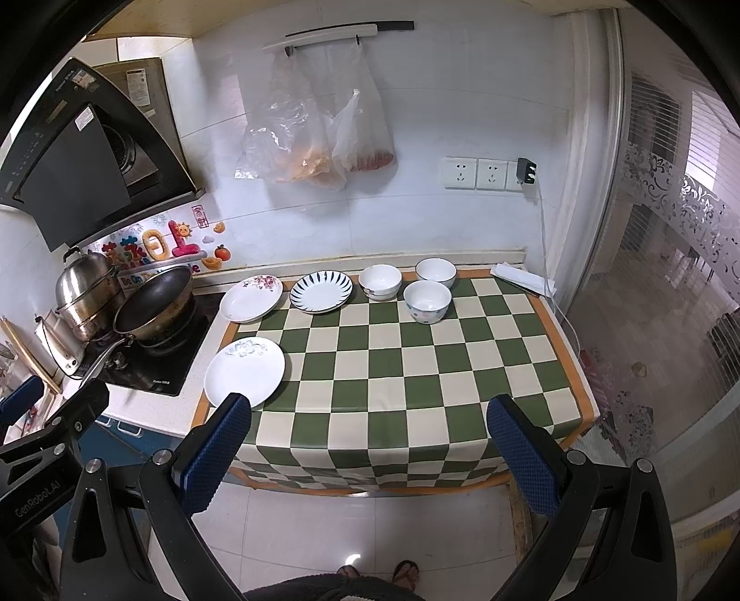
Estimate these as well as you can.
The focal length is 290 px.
Q1. What's the z-distance of the spot at (145, 278) from the camera?
A1. I'd say 91.5 cm.

Q2. When you look at this photo, can you tell me which of the two, the spot at (285, 530) or the spot at (306, 173), is positioned farther away from the camera that took it?
A2. The spot at (285, 530), by depth.

Q3. closer one? the spot at (497, 258) / the spot at (221, 502)
A3. The closer one is the spot at (497, 258).

Q4. By what amount is the spot at (213, 531) deeper than the spot at (457, 292)?
A4. The spot at (213, 531) is farther by 13.1 cm.

